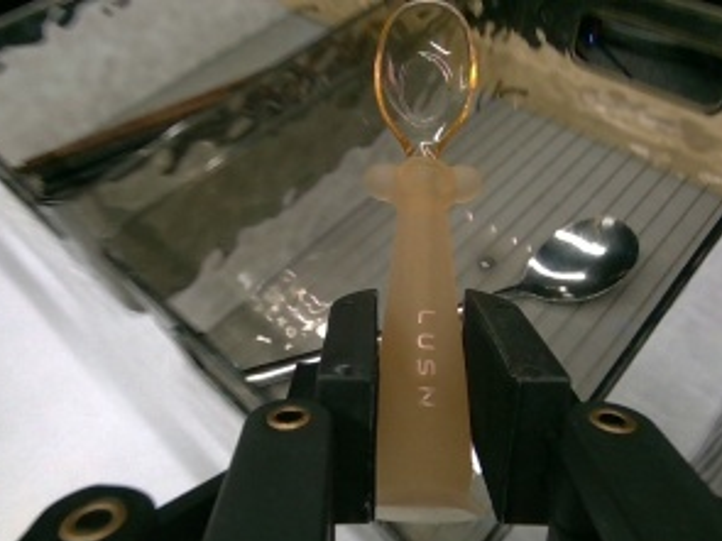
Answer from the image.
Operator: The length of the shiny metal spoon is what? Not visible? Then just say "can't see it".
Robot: 48mm
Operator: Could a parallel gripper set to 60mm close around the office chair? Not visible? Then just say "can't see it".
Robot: can't see it
